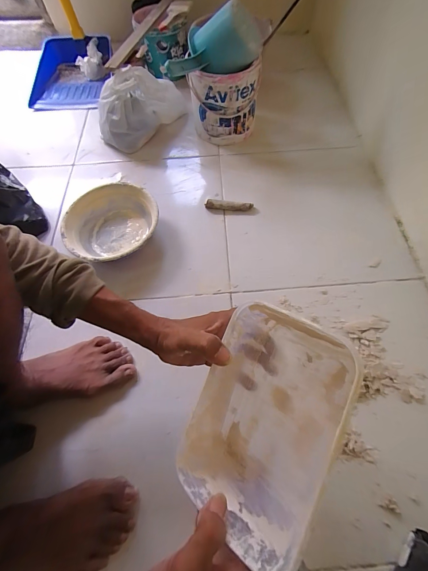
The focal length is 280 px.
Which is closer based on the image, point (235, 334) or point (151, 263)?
point (235, 334)

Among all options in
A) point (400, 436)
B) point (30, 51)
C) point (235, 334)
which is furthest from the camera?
point (30, 51)

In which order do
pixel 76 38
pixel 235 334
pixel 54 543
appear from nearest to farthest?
pixel 235 334, pixel 54 543, pixel 76 38

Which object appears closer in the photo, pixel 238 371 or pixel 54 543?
pixel 238 371

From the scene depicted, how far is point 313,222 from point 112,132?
57.7 cm

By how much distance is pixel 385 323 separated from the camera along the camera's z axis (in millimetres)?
535

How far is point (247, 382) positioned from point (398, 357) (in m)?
0.325

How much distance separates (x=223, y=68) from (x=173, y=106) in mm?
202

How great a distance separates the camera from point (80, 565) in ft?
1.426

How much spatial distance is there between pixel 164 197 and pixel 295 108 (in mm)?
515

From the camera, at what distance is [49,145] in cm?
122.3

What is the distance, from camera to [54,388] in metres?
0.478

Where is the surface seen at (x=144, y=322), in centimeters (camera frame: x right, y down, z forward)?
(-8.4, 4.0, 35.3)

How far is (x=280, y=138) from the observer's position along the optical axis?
0.733 metres

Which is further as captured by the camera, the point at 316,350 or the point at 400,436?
the point at 400,436

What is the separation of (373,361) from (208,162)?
1.953ft

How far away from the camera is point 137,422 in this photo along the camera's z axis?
505 mm

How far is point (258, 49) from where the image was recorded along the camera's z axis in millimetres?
553

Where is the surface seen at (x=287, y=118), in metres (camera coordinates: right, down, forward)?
(0.223, -0.509, 0.765)

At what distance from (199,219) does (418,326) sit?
1.647ft

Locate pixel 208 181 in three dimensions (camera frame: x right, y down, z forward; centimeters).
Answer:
(-1.2, -27.2, 68.3)

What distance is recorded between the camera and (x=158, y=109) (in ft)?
2.349

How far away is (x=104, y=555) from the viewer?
1.433ft
